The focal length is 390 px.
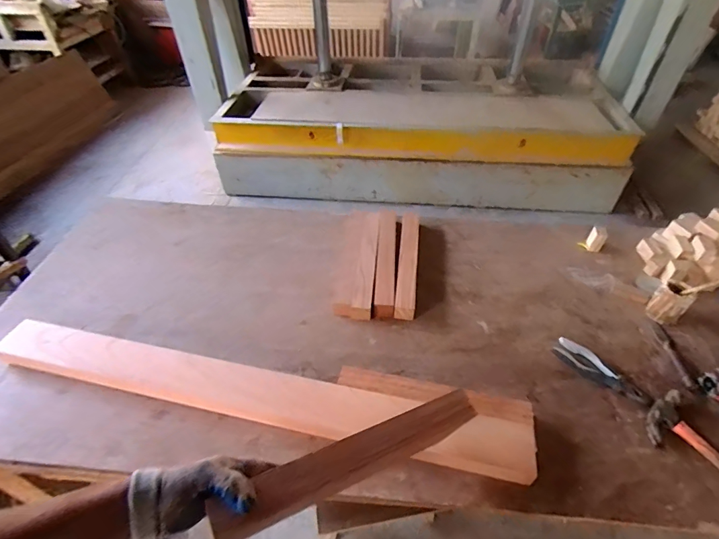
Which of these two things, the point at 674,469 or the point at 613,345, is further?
the point at 613,345

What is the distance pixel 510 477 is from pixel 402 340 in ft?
1.16

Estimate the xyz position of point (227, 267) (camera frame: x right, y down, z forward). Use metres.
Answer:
(-0.387, -0.007, 1.150)

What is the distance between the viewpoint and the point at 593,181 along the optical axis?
7.511 feet

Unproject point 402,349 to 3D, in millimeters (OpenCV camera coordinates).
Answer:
(101, 186, 916)

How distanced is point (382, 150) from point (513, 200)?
2.902 feet

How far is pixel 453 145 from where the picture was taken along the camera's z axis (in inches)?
92.13

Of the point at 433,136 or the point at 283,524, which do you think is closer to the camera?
the point at 283,524

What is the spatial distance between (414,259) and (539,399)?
0.46 meters

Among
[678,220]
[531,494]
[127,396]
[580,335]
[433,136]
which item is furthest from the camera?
[433,136]

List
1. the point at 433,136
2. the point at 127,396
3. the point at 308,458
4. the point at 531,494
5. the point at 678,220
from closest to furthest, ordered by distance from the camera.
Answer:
1. the point at 308,458
2. the point at 531,494
3. the point at 127,396
4. the point at 678,220
5. the point at 433,136

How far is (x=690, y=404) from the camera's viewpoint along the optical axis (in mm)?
778

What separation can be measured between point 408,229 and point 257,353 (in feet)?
1.81

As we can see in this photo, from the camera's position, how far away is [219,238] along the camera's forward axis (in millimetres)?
1248

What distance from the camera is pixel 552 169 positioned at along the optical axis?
90.81 inches

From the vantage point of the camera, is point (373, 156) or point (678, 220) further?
point (373, 156)

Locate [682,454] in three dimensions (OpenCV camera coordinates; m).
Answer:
(0.608, 0.348, 0.739)

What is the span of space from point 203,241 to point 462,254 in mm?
799

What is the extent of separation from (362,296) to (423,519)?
0.83 meters

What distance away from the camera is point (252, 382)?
32.44 inches

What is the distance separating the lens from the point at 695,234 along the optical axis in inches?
40.22

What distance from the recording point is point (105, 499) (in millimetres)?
410

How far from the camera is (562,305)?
3.496 feet
